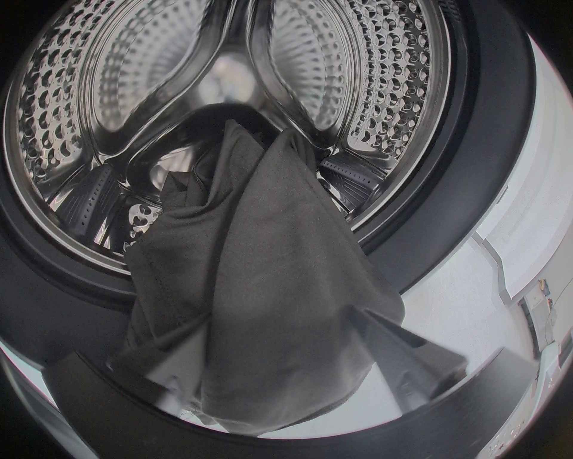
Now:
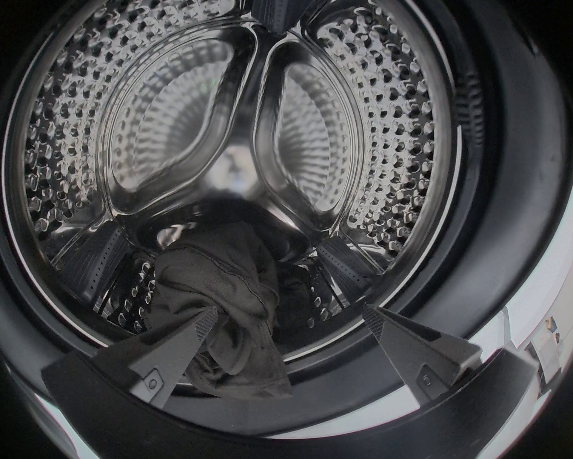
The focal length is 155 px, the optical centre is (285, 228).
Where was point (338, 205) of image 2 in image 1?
[337, 123]
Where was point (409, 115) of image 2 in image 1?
[401, 29]
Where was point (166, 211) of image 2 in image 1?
[157, 139]
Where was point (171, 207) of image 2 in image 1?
[162, 135]
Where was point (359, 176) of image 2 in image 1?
[357, 90]
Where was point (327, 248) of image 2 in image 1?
[331, 161]
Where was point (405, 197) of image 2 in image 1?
[406, 102]
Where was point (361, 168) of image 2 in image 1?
[358, 82]
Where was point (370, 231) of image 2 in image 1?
[372, 142]
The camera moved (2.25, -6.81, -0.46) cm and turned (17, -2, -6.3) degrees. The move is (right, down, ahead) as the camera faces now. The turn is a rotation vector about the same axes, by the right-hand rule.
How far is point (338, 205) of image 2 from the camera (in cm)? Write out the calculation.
In image 1: (337, 123)
Lens distortion: too large to triangulate
Depth by eye ≈ 33.2 cm
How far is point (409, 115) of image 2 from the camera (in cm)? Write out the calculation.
In image 1: (401, 29)
Lens distortion: too large to triangulate
Depth by eye ≈ 14.3 cm
